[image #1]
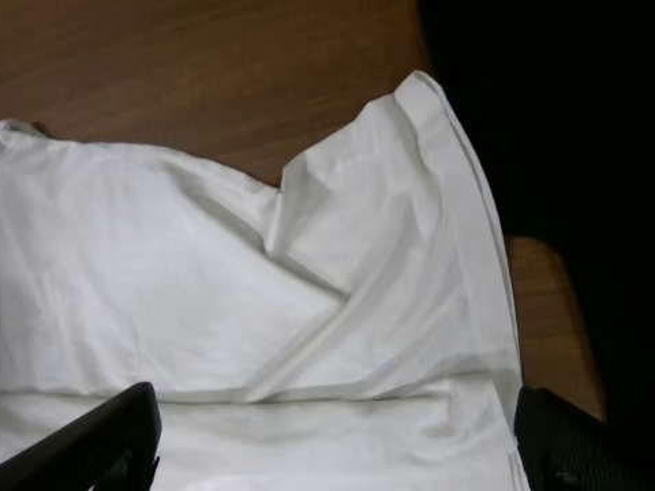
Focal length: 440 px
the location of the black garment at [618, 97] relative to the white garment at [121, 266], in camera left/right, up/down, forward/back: 37 centimeters right, 11 centimeters up and 10 centimeters back
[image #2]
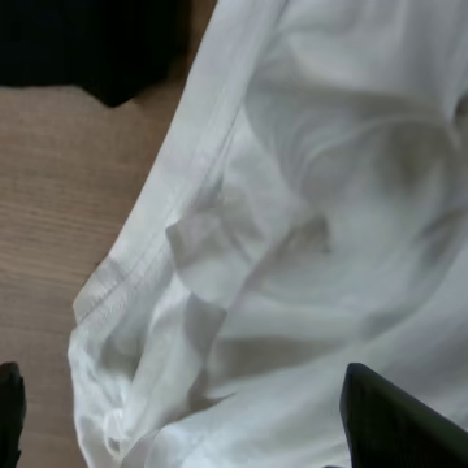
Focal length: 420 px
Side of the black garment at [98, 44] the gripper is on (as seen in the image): right
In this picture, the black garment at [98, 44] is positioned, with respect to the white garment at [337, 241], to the left.
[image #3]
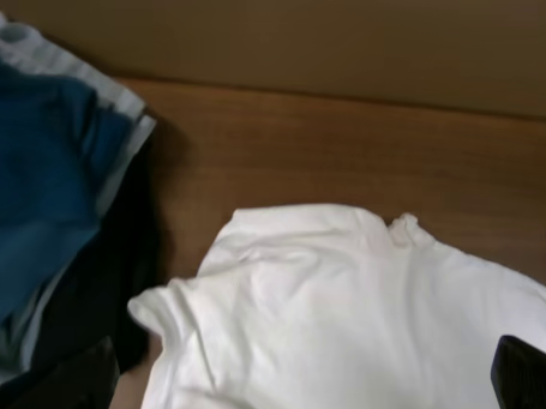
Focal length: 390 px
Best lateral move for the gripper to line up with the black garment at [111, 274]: left.
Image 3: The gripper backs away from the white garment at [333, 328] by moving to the left.
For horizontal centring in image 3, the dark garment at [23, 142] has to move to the right.
